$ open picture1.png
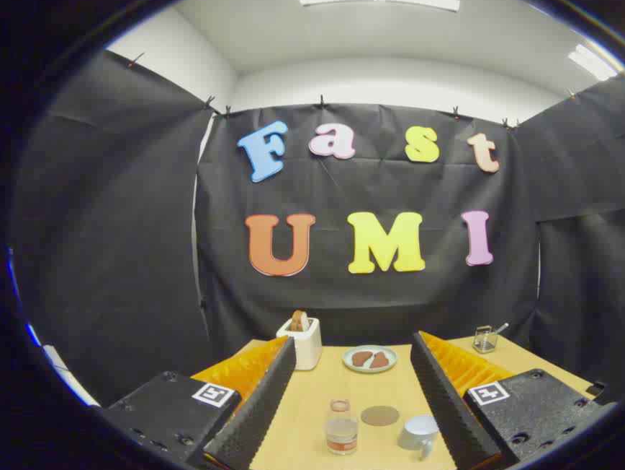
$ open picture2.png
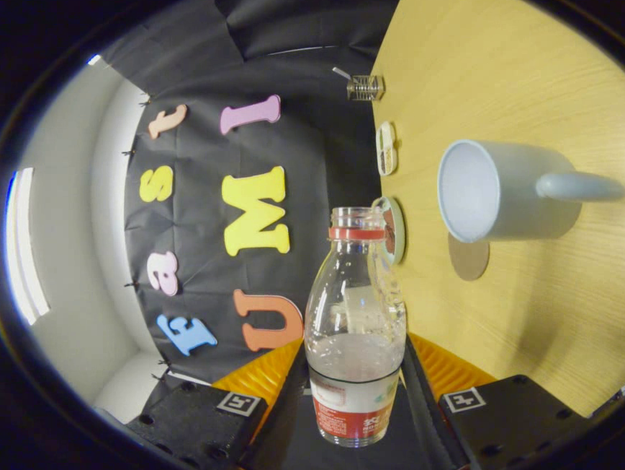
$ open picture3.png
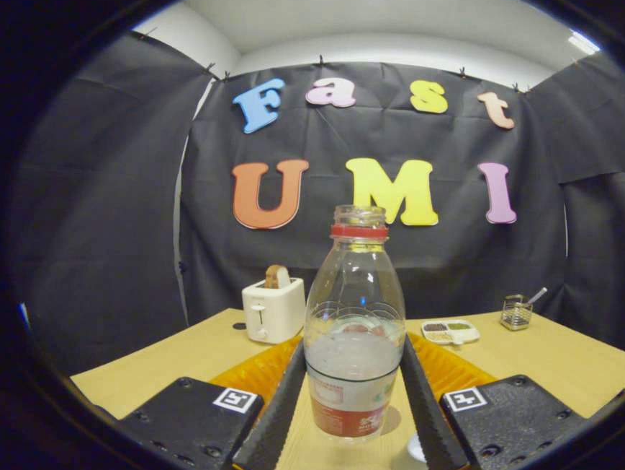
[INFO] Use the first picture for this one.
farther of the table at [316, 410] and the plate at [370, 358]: The plate.
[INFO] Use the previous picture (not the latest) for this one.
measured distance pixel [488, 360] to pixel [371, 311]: 26.4 cm.
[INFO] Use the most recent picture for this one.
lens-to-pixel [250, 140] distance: 91.8 cm.
